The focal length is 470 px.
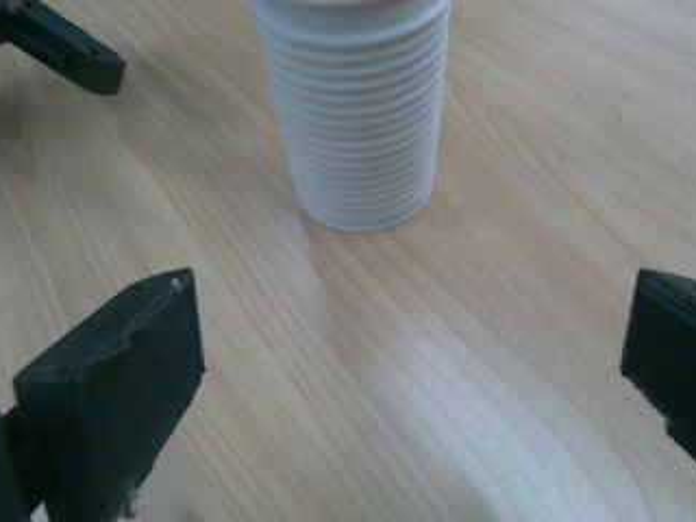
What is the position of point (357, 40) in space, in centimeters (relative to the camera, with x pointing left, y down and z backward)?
(-0.3, -7.0, -15.0)

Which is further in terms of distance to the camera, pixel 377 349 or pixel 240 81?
pixel 240 81

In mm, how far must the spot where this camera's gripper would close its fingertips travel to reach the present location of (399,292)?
98

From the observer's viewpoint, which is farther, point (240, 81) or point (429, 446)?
point (240, 81)

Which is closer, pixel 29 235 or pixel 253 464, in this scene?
pixel 253 464

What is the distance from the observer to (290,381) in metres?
0.19

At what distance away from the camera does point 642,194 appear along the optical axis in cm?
22.7

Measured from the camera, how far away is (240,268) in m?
0.23

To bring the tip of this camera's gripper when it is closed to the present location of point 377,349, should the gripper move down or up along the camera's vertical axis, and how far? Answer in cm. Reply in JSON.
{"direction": "down", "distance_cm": 3.0}

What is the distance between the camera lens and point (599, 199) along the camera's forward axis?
228 mm

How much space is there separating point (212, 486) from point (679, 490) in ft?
0.53

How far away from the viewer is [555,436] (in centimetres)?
16.9

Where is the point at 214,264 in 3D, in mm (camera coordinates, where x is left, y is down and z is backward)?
(63, 2, -228)

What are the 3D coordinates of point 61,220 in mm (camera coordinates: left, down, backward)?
(150, -21, -253)

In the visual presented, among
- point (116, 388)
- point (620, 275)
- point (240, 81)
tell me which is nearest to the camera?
point (116, 388)

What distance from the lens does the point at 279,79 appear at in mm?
177

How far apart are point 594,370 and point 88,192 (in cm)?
26.5

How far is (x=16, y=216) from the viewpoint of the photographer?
25.8 cm

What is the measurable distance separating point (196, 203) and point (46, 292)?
0.265 feet

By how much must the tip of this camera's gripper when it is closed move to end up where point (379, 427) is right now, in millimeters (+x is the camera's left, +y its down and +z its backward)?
(2, 56, -66)

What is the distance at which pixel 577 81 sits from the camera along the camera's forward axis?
11.02 inches

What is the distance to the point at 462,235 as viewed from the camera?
0.22 metres

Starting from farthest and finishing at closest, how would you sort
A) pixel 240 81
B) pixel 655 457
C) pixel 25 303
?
pixel 240 81 > pixel 25 303 > pixel 655 457

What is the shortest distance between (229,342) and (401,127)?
0.11 metres

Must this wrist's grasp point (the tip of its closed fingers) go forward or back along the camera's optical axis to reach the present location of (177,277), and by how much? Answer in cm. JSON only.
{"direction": "back", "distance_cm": 2.6}

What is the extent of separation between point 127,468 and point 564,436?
6.04 inches

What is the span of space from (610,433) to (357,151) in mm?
142
